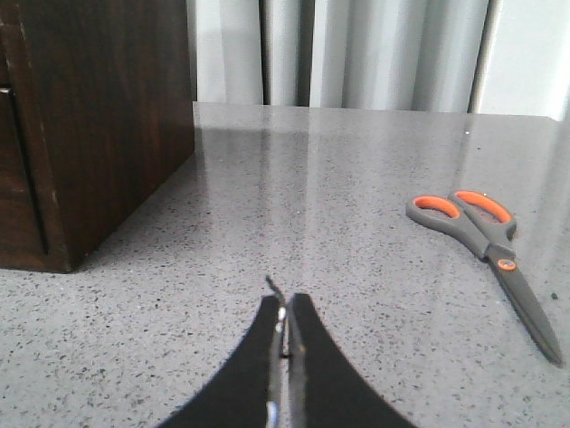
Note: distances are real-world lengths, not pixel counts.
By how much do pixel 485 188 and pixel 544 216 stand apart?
2.53 inches

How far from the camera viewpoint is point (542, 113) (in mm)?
686

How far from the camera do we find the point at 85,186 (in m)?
0.284

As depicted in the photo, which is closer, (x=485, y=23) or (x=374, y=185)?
(x=374, y=185)

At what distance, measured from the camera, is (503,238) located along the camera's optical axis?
31.5cm

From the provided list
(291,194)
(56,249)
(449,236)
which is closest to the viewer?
(56,249)

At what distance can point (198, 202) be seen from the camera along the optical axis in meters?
0.380

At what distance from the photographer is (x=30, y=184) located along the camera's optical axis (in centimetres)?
25.2

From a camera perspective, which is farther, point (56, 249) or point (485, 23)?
point (485, 23)

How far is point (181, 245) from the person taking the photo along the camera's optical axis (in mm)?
315

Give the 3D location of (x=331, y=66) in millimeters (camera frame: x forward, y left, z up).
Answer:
(706, -75, 236)

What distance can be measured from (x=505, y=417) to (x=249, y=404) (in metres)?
0.170

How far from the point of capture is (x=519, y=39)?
0.645 meters

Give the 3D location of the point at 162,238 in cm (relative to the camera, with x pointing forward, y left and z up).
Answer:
(32.3, 8.9, -1.8)

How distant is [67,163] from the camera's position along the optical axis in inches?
10.35

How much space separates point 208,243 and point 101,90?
0.124 meters

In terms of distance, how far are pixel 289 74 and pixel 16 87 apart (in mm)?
531

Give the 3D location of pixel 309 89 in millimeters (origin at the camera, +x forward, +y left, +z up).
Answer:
(730, -41, 207)

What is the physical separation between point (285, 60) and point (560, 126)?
41.7 centimetres

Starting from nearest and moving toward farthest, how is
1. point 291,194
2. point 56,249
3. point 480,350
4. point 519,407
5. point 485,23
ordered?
point 519,407, point 480,350, point 56,249, point 291,194, point 485,23

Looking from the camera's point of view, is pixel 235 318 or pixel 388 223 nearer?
pixel 235 318

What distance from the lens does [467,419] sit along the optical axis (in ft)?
0.630

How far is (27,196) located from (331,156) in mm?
322
